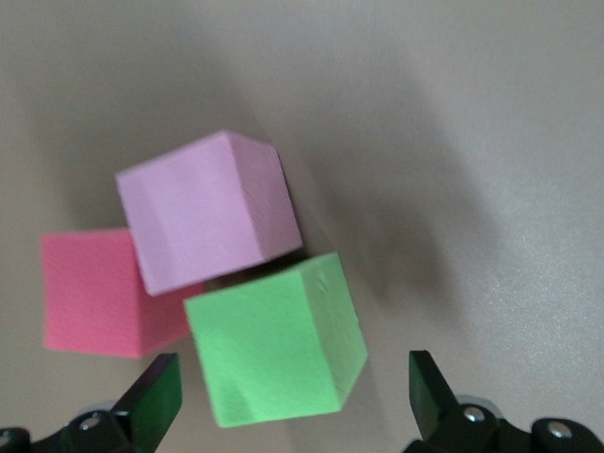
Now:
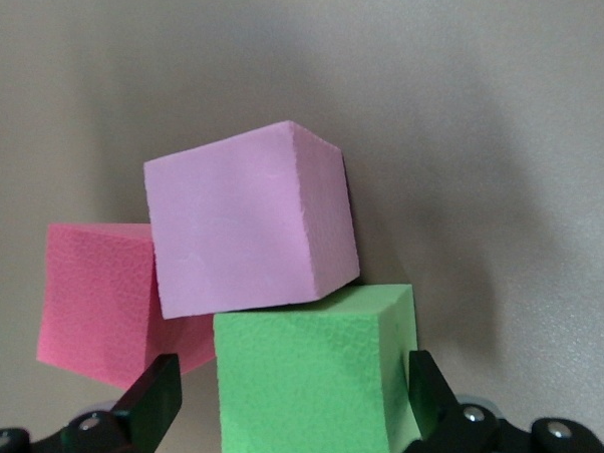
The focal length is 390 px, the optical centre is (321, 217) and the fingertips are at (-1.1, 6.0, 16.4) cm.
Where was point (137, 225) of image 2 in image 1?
[118, 228]
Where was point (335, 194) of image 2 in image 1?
[272, 182]
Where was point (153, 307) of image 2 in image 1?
[138, 288]
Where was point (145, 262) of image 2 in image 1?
[128, 255]
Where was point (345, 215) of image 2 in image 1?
[284, 199]
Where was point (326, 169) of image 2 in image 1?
[263, 164]
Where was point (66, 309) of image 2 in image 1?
[67, 302]
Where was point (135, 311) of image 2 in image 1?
[125, 294]
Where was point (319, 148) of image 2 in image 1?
[255, 148]
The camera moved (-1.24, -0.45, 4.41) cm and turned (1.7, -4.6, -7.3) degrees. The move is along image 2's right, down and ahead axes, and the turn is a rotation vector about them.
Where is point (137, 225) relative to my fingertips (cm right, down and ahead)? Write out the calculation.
Same point in image 1: (118, 228)
Lens distortion: small, but there's too little parallax to triangulate reliably
Depth ≈ 18.4 cm
Right of the camera = (x - centre x) · depth / focal length = (137 - 321) · 18.4 / 390 = -8.7 cm
Down from the camera = (y - centre y) · depth / focal length = (225 - 217) · 18.4 / 390 = 0.4 cm
From the fingertips = (right, down, depth) - fingertips = (-8.7, 0.4, 18.4) - (-1.1, 6.0, 16.4) = (-7.6, -5.6, 2.0) cm
Would the fingertips close on that exact spot? no
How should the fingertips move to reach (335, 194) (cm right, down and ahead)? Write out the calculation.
Same point in image 1: (272, 182)
Lens distortion: small
Corrected for the turn = (272, 182) rotated by (-1.7, 4.6, 7.3) degrees = (308, 190)
Parallax in x = 308 - 335 = -27 px
Pixels from centre = 308 - 321 = -13 px
Depth = (focal length · move right - pixels from centre · move ahead) / parallax = (390 · (-1.24) - (-13) · 4.41) / (-27) = (-483.6 - (-57.33)) / (-27) = -426.27 / (-27) = 15.8 cm
Right of the camera = (x - centre x) · depth / focal length = (335 - 321) · 15.8 / 390 = 0.6 cm
Down from the camera = (y - centre y) · depth / focal length = (194 - 217) · 15.8 / 390 = -0.9 cm
From the fingertips = (right, down, depth) - fingertips = (0.6, -0.9, 15.8) - (-1.1, 6.0, 16.4) = (1.7, -6.9, -0.6) cm
Would the fingertips close on that exact spot? no
